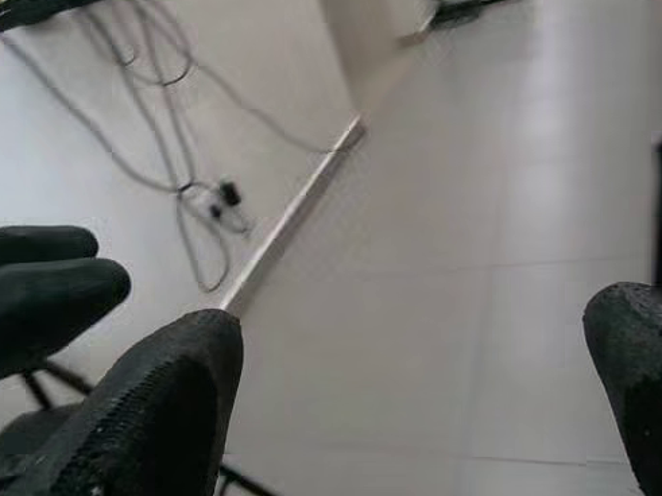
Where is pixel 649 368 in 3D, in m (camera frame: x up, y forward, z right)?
(-0.017, 0.075, 0.046)

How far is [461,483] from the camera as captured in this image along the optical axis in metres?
0.91

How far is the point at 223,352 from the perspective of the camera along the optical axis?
0.09m

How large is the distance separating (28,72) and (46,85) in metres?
0.04

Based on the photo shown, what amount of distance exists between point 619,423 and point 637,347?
1.5 centimetres

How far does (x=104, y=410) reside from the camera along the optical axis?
0.07 meters

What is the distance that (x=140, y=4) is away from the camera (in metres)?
1.40

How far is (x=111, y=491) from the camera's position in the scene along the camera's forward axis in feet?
0.20

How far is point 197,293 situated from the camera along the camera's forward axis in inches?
59.63

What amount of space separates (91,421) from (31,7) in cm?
125.7

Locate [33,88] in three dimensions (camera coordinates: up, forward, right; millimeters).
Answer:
(316, 1128, -588)

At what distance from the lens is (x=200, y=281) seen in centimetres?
152.8

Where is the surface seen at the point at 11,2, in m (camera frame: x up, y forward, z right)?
(0.457, 1.065, -0.591)

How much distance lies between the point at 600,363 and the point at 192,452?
6.9 cm

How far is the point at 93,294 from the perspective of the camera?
0.17 m

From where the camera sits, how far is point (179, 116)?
148.9cm

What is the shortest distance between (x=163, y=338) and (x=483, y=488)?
934 mm
